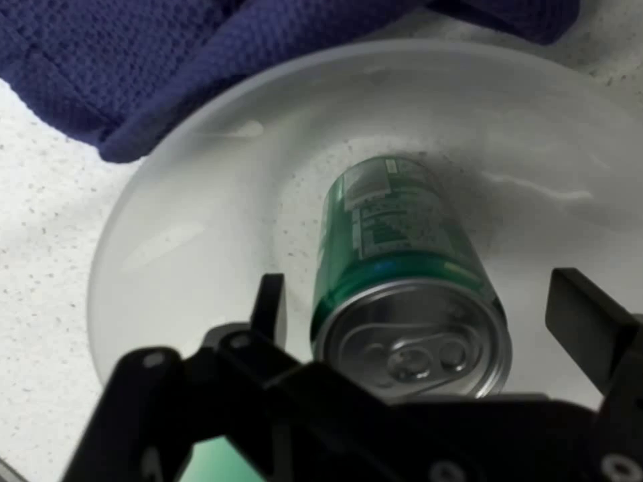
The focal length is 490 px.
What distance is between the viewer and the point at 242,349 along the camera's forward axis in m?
0.11

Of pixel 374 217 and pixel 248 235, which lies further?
pixel 248 235

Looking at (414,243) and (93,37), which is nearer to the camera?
(414,243)

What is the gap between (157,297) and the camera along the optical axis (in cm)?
19.2

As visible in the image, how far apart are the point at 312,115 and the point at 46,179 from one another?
0.13 meters

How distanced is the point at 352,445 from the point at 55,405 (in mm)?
290

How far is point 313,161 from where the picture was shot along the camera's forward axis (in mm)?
219

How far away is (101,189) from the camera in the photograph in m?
0.23

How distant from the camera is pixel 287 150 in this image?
0.699ft

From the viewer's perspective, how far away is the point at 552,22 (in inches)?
6.59

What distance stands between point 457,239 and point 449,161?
0.08 m

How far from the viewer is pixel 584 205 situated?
220 mm

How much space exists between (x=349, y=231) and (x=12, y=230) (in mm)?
183

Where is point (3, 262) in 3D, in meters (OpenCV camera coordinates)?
(-0.164, 0.011, 0.253)

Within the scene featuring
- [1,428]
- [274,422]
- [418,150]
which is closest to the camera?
[274,422]

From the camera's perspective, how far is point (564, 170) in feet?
0.71

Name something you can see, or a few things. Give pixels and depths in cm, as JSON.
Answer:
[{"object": "bowl", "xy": [186, 235], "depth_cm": 20.4}, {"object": "can", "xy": [404, 267], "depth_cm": 13.3}]

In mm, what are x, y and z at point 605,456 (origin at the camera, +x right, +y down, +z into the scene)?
(41, 31, 70)
